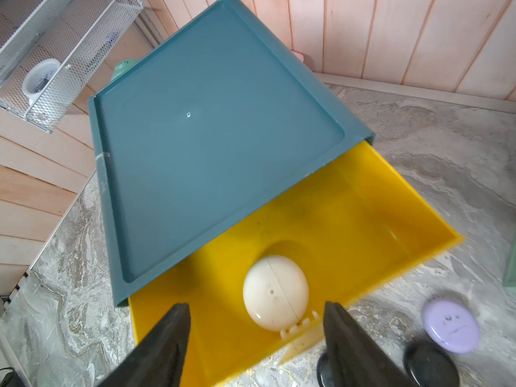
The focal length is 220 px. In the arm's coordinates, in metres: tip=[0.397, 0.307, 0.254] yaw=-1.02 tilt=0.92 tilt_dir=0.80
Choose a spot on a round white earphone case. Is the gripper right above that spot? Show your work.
Round white earphone case: at (274, 292)
Spot straight below the gripper: (282, 308)
Gap right in the image ≈ -0.005 m
Gap up in the image ≈ 0.009 m
Image right, in the arm's axes = (cos(yaw), sin(yaw)) = (cos(-1.02), sin(-1.02)) = (0.523, -0.852)
Image up, in the arm's axes = (-sin(yaw), cos(yaw)) = (0.852, 0.523)
Move = gap right · image right + gap up · image up = -0.005 · (0.523, -0.852) + 0.009 · (0.852, 0.523) = (0.005, 0.009) m
Goal = tip + move = (0.397, 0.307) + (0.005, 0.009) = (0.402, 0.316) m
Length of the move = √(0.005² + 0.009²) = 0.010 m
Lined up (within 0.02 m)? 0.010 < 0.02, so yes
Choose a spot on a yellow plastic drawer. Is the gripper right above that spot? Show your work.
Yellow plastic drawer: at (362, 218)
Spot straight below the gripper: (282, 308)
Gap right in the image ≈ 0.057 m
Gap up in the image ≈ 0.055 m
Image right, in the arm's axes = (cos(yaw), sin(yaw)) = (cos(-1.02), sin(-1.02)) = (0.523, -0.852)
Image up, in the arm's axes = (-sin(yaw), cos(yaw)) = (0.852, 0.523)
Move = gap right · image right + gap up · image up = 0.057 · (0.523, -0.852) + 0.055 · (0.852, 0.523) = (0.077, -0.020) m
Goal = tip + move = (0.397, 0.307) + (0.077, -0.020) = (0.474, 0.287) m
Length of the move = √(0.077² + (-0.020)²) = 0.080 m
Lined up (within 0.02 m)? 0.080 ≥ 0.02, so no
